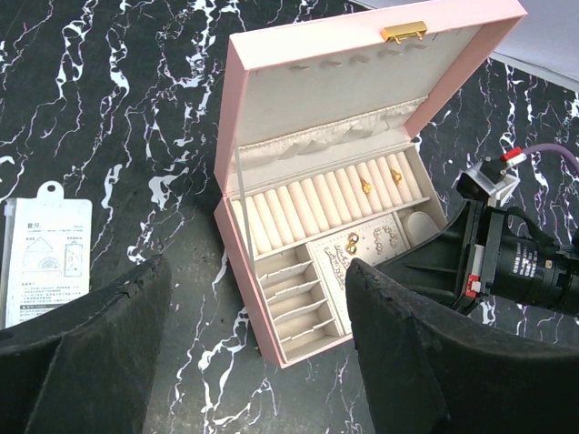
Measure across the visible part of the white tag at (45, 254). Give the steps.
True size ≈ 8.2 cm
Opposite edges: (4, 253), (89, 256)
Size in pixels = √((89 - 4)² + (256 - 253)²) = 85 px
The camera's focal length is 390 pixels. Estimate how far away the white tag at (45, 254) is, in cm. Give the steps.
Distance = focal length × true size / size in pixels = 390 × 8.2 / 85 = 37.6 cm
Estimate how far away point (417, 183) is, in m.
0.446
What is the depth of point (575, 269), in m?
0.321
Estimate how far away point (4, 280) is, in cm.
38.6
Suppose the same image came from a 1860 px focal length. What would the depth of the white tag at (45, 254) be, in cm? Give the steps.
Distance = focal length × true size / size in pixels = 1860 × 8.2 / 85 = 179.4 cm
